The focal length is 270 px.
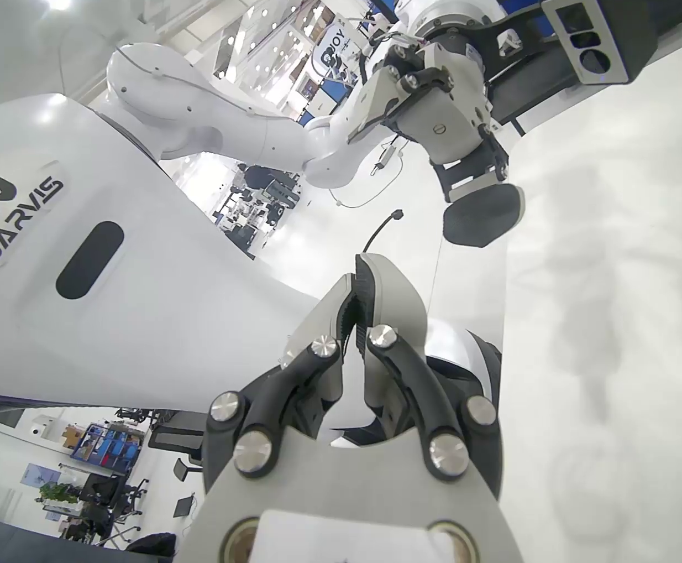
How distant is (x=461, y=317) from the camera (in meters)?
1.175

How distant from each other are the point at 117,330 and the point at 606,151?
0.585 m

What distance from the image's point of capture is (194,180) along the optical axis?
4.566 meters

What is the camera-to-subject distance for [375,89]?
0.150 metres

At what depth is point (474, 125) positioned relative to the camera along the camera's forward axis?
0.566ft

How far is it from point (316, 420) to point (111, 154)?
0.994 feet

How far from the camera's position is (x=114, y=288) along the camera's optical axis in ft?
0.755

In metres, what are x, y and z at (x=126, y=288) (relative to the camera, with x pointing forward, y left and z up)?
(0.237, 0.197, -0.006)

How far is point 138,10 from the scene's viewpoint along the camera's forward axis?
10.115ft

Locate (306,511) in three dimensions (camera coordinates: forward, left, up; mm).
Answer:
(51, 7, -45)

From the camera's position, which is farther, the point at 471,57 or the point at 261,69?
the point at 261,69

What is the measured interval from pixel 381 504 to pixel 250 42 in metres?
6.776

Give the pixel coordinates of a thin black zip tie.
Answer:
(381, 228)

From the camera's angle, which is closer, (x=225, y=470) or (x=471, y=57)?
(x=225, y=470)

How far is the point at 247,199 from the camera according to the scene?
4.482m

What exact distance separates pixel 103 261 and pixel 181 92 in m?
0.243

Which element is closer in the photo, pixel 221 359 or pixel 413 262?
pixel 221 359

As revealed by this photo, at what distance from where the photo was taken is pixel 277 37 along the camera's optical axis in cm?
471.5
